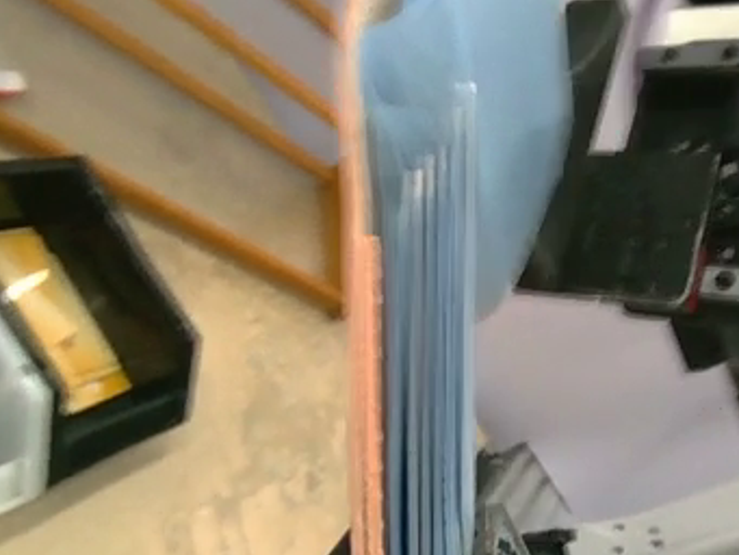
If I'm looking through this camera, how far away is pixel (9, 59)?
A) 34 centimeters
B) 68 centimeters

B

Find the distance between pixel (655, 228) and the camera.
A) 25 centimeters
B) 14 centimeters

A

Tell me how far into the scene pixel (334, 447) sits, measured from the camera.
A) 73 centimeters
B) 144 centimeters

A

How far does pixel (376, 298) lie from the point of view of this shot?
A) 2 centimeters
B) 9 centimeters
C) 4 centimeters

B

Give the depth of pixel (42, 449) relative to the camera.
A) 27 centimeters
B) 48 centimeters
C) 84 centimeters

B

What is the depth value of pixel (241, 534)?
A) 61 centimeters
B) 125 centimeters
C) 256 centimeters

A

